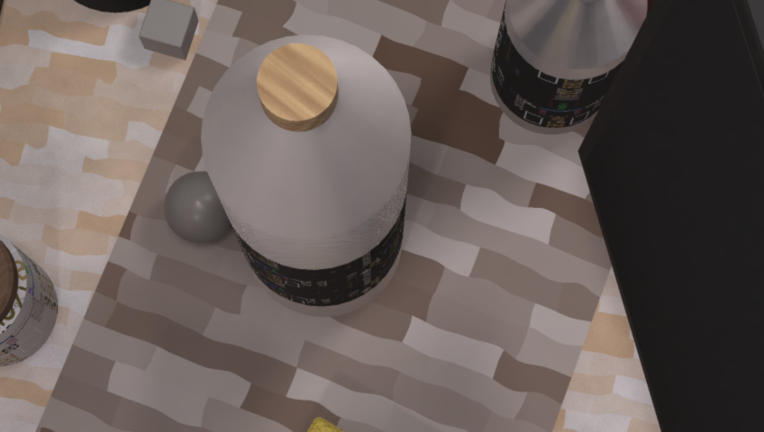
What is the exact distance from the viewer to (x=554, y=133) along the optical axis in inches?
35.86

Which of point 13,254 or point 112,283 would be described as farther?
point 112,283

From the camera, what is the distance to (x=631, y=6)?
2.551 ft

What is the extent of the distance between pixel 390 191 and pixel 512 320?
0.245m

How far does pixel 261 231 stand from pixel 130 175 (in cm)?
25.6

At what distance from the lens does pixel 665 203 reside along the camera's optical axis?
627 millimetres

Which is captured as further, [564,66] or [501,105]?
[501,105]

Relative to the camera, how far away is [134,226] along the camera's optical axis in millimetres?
901

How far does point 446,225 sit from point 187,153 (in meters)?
0.152

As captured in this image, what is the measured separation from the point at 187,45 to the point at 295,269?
0.223 metres

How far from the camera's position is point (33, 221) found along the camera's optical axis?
904 mm

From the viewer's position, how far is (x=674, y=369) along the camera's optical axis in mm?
688

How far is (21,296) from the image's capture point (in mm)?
806

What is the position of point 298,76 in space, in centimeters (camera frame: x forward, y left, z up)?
(59.6, 3.1, 5.2)

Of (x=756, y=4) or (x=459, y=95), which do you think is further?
(x=459, y=95)

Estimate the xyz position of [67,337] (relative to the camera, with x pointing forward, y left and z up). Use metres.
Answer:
(0.890, 0.174, -0.068)

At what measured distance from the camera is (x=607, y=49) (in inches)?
30.76
